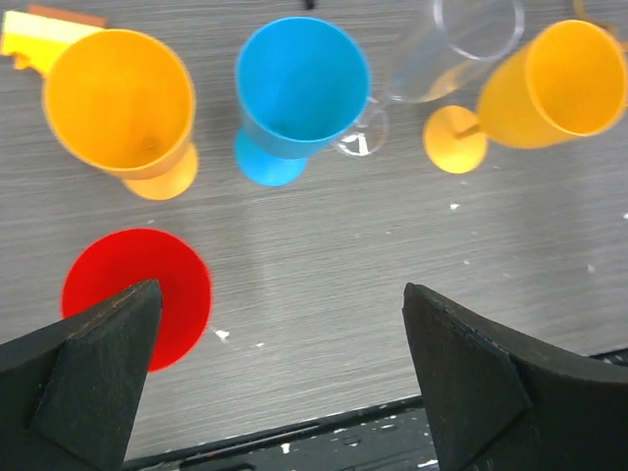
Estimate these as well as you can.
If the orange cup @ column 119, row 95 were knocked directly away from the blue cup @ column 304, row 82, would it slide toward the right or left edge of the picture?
left

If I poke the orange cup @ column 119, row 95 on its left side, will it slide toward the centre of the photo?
yes

